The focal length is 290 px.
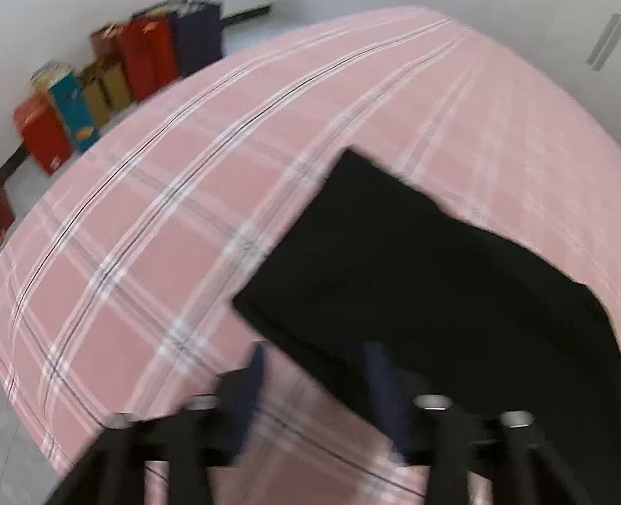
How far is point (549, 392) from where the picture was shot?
182 millimetres

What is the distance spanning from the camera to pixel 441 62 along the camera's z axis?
46.3cm

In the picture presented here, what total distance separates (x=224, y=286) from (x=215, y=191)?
0.285ft

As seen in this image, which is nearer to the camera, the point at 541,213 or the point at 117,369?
the point at 117,369

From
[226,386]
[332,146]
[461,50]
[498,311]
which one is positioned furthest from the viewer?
[461,50]

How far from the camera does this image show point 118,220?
0.214 metres

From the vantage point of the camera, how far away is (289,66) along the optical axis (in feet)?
1.151

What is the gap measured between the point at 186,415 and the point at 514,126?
1.909 ft

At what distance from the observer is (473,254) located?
225 millimetres

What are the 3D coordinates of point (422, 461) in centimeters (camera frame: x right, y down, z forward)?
(3.1, 5.7, 6.0)

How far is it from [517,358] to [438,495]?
224 millimetres

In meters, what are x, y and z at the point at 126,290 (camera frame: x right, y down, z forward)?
(-0.142, 0.026, 0.189)

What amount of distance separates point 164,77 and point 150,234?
134.4 cm

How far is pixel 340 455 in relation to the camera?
0.526ft

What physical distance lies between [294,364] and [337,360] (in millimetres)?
29

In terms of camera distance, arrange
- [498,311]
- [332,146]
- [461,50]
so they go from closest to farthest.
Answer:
[498,311] < [332,146] < [461,50]

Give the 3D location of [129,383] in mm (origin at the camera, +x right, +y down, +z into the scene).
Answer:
(-130, 90, 160)

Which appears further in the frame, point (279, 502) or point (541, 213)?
point (541, 213)

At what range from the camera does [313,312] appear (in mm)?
197

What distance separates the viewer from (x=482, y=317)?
0.682 feet

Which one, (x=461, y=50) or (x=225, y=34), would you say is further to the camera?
(x=225, y=34)

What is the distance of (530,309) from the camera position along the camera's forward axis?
0.215m

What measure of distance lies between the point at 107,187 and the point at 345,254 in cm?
23.7
